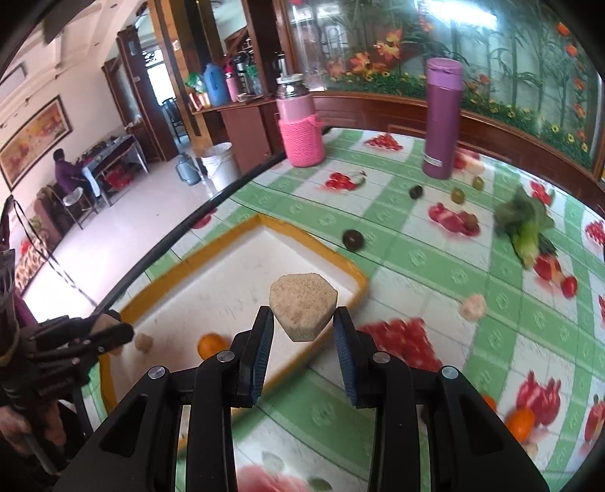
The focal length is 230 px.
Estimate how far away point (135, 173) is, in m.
3.123
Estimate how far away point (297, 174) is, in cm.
43.2
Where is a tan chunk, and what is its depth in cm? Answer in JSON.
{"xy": [303, 306], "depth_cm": 10.3}
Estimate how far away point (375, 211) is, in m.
0.324
